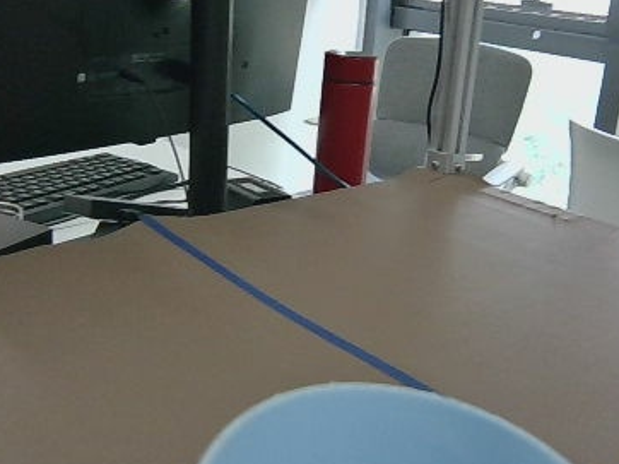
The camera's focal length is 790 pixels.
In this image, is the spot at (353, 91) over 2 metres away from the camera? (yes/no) no
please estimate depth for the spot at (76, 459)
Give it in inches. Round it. 15 inches
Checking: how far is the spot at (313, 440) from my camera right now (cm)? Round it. 19 centimetres
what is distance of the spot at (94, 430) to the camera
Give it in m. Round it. 0.39 metres
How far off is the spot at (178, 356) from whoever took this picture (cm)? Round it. 46 centimetres
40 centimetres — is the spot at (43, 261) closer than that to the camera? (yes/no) no
